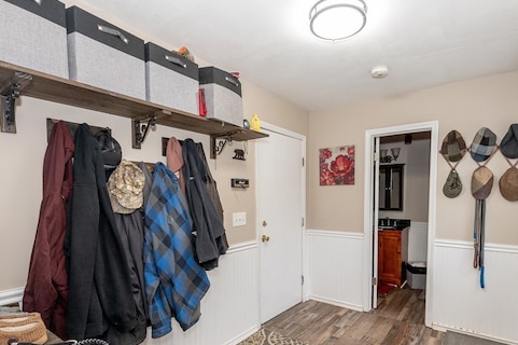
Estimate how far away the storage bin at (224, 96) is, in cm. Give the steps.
Endpoints: (221, 69), (221, 121)
Physical span: about 33.8 cm
Span in pixels = 121 - 69 = 52 px
Focal length: about 290 px
Distance from the camera = focal length * physical span / span in pixels = 290 * 33.8 / 52 = 188.5 cm
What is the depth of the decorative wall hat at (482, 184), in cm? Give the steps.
Endpoints: (484, 165), (480, 199)
Physical span: about 29.4 cm
Span in pixels = sqrt((484 - 480)^2 + (199 - 165)^2) = 34 px
Distance from the camera = focal length * physical span / span in pixels = 290 * 29.4 / 34 = 250.8 cm
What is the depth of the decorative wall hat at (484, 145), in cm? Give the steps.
Endpoints: (492, 130), (475, 162)
Physical span: about 30.4 cm
Span in pixels = sqrt((492 - 475)^2 + (162 - 130)^2) = 36 px
Distance from the camera = focal length * physical span / span in pixels = 290 * 30.4 / 36 = 244.9 cm
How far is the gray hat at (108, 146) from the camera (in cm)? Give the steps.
Endpoints: (103, 128), (115, 168)
Physical span: about 23.0 cm
Span in pixels = sqrt((115 - 103)^2 + (168 - 128)^2) = 42 px
Distance from the camera = focal length * physical span / span in pixels = 290 * 23.0 / 42 = 158.8 cm
